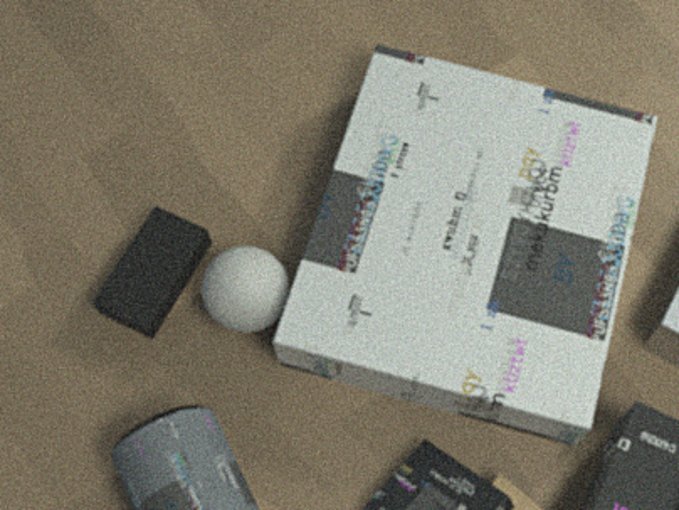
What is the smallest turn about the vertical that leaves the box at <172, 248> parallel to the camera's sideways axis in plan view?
About 63°

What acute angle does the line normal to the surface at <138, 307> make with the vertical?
About 0°

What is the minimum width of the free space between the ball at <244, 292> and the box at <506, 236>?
About 5 mm

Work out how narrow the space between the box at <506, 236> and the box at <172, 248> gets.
About 74 mm

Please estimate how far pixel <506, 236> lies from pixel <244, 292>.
About 173 mm

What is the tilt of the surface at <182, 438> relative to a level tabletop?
About 21°

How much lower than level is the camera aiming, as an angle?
About 66°

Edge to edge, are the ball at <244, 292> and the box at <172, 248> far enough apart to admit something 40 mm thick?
No

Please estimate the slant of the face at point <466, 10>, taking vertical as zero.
About 90°

